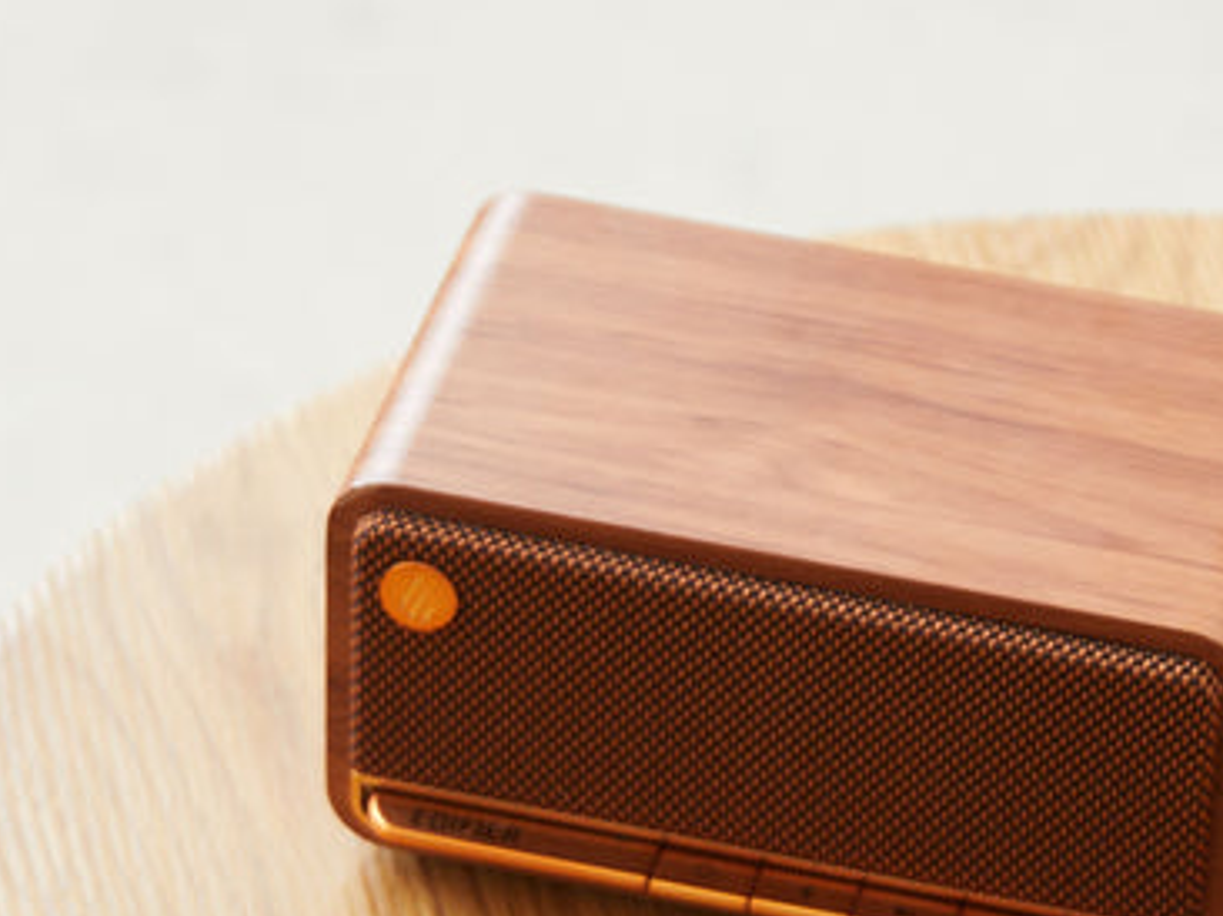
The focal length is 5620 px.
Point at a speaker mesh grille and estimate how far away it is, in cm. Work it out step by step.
Position in the image: (793, 720)
Endpoints: (352, 636), (1214, 807)
Size in pixels = √((1214 - 352)² + (807 - 636)²) = 879 px
True size ≈ 15.0 cm
Depth = focal length · true size / size in pixels = 5620 · 15.0 / 879 = 95.9 cm
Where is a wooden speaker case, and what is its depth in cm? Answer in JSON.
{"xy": [840, 590], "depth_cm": 94.3}
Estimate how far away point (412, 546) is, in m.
0.960
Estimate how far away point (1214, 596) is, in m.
0.935
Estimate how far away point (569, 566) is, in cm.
95.3
